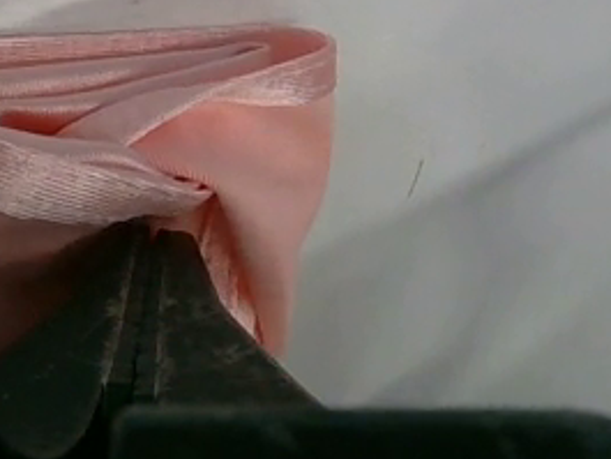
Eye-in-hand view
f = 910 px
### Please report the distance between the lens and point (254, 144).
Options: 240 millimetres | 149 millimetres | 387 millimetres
149 millimetres

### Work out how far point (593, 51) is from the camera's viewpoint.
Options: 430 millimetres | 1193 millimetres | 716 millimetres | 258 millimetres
258 millimetres

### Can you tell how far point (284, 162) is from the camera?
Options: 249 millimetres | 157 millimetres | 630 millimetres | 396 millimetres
157 millimetres

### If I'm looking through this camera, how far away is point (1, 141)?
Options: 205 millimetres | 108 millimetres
108 millimetres

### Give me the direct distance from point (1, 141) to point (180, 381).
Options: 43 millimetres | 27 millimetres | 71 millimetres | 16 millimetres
43 millimetres

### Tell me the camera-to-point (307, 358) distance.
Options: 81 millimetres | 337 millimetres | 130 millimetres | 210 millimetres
210 millimetres

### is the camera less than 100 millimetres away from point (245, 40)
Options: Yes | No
No

